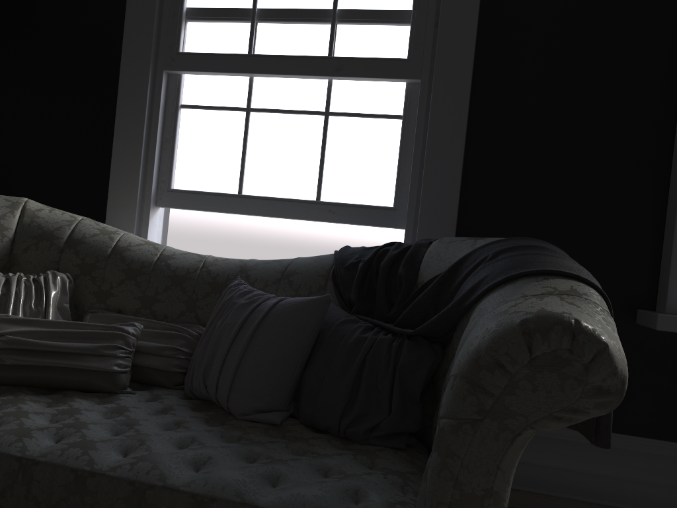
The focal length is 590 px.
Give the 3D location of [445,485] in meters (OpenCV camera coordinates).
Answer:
(0.23, 0.47, 1.25)

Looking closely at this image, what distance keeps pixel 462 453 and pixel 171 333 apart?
1.39 metres

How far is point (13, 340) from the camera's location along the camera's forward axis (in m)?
2.01

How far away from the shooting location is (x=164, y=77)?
3122mm

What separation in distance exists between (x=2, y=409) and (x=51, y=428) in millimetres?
274

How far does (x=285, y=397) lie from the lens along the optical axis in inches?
77.1

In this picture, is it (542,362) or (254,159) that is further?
(254,159)

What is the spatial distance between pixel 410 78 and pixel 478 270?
141 cm

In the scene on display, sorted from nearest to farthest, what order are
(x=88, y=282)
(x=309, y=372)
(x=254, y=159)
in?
(x=309, y=372), (x=88, y=282), (x=254, y=159)

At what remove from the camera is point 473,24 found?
274 cm

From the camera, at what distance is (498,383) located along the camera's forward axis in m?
1.22

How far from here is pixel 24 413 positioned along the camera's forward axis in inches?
68.7

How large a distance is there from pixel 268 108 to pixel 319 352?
1589 millimetres

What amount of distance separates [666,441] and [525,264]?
1.65 meters

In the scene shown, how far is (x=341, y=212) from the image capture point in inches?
116

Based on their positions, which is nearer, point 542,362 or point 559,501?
point 542,362

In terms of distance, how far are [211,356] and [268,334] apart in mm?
238

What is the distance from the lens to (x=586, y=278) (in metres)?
1.51

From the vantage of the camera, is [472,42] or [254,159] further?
[254,159]

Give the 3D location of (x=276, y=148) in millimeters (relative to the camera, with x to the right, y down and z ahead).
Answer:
(-326, -612, 3059)

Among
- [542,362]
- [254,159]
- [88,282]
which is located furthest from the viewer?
[254,159]

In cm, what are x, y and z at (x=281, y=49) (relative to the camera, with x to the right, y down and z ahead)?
(-29, -111, 300)

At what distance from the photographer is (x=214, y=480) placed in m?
1.44
